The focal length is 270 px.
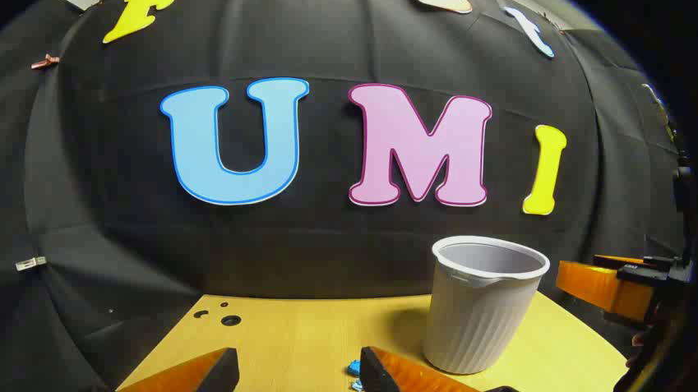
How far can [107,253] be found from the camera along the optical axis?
0.448 meters

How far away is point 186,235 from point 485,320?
0.658 meters

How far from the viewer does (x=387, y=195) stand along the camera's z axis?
0.589 metres

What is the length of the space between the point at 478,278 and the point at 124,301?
79.9cm

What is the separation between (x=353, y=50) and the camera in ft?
1.665

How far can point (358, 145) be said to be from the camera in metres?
0.560

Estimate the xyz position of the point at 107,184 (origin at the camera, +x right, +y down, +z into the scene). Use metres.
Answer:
(-0.603, -0.065, 0.460)

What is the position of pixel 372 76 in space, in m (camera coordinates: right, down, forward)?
(0.063, -0.300, 0.528)

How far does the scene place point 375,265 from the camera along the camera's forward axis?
2.085 ft

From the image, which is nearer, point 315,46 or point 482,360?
point 482,360

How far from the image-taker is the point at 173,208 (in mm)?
516

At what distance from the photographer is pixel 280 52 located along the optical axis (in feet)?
1.595

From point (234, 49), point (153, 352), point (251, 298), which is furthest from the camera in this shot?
point (251, 298)

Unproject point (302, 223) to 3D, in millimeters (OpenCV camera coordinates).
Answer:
(-103, 69, 583)

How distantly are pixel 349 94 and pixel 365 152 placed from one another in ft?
0.478

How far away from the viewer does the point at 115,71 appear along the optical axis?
0.403 meters

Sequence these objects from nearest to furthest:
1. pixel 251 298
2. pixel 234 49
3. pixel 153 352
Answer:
pixel 153 352, pixel 234 49, pixel 251 298

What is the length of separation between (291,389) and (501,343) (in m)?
0.382

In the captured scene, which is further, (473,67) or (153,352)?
(473,67)

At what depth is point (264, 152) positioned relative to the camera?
1.733 feet

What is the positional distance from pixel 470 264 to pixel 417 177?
0.798ft

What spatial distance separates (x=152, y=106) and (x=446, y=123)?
67.7cm
